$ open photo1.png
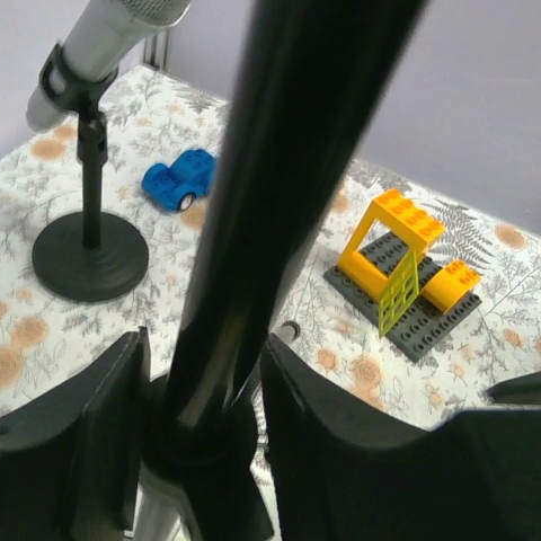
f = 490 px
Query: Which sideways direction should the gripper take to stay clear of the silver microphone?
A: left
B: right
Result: B
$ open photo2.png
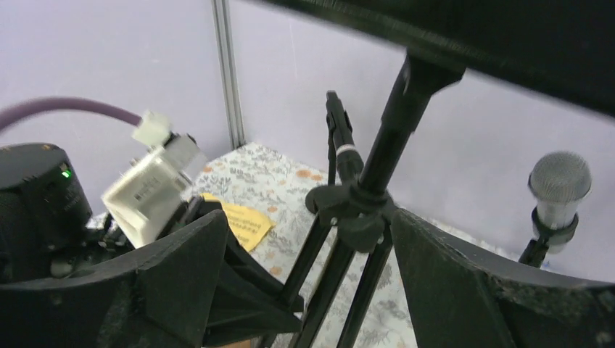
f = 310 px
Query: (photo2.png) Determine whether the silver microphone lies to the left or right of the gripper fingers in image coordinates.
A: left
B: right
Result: B
